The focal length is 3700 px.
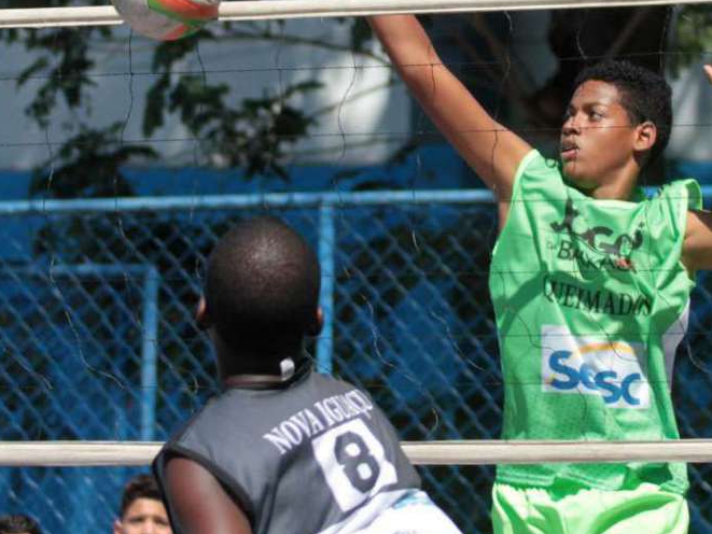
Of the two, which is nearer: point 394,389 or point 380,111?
point 394,389

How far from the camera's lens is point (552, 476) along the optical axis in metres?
8.71

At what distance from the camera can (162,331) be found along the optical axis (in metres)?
13.8

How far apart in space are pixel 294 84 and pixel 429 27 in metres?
1.01

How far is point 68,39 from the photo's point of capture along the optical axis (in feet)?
54.7

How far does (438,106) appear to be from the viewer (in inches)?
347

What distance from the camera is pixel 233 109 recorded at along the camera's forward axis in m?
16.5

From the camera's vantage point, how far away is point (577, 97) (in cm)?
897

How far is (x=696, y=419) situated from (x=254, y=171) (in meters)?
3.96

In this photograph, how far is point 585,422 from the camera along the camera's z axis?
8735 millimetres

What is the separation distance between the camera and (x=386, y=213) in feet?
46.7

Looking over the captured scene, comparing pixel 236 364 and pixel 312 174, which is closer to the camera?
pixel 236 364

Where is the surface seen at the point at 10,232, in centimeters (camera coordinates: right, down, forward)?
(-152, -15, 1629)

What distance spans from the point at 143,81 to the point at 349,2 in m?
9.58

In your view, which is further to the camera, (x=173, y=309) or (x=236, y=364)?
(x=173, y=309)

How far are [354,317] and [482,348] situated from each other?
705 mm

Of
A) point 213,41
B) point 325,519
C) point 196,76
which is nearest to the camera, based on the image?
point 325,519

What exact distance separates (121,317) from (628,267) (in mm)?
5407

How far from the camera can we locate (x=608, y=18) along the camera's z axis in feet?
51.4

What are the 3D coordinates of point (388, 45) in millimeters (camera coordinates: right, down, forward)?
(79, -540, 9013)

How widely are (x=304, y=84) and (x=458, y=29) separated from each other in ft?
8.96

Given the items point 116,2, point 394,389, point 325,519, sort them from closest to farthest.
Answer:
1. point 325,519
2. point 116,2
3. point 394,389

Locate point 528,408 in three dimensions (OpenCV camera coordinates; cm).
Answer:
(41, 34, 889)
